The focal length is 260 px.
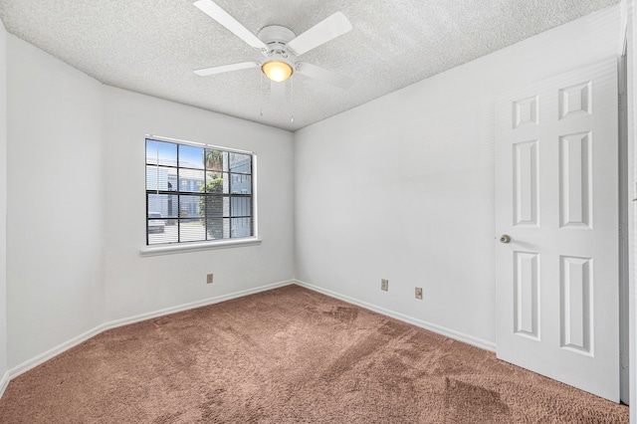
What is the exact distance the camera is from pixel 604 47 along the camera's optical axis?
1.73 meters

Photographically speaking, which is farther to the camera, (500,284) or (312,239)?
(312,239)

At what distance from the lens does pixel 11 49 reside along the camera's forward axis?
1.94m

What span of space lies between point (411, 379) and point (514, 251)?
1232 millimetres

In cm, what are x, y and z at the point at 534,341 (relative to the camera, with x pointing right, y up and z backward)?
(157, -94, -191)

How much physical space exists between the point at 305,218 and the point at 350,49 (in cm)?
252

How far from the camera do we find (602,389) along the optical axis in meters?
1.65

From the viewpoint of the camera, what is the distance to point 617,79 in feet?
5.34

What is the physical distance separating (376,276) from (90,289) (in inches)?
116

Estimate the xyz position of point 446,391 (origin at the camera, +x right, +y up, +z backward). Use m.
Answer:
(0.84, -1.18, -1.73)

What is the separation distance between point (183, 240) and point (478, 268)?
10.8ft

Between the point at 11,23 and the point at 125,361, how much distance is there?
2.58m

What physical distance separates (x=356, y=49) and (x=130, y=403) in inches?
116

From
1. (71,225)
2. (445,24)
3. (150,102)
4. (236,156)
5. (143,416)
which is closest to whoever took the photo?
(143,416)

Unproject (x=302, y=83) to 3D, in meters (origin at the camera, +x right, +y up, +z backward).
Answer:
(-0.17, 1.31, -2.69)

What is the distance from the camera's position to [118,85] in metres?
2.71

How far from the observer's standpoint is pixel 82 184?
2475 millimetres

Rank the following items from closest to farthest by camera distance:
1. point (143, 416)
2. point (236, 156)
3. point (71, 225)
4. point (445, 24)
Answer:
point (143, 416), point (445, 24), point (71, 225), point (236, 156)

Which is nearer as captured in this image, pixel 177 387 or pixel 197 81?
pixel 177 387

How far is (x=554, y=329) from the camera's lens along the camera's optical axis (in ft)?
5.99

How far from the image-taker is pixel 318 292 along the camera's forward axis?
3844 mm

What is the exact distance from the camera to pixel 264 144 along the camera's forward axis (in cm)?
398

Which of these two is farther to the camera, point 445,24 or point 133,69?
point 133,69
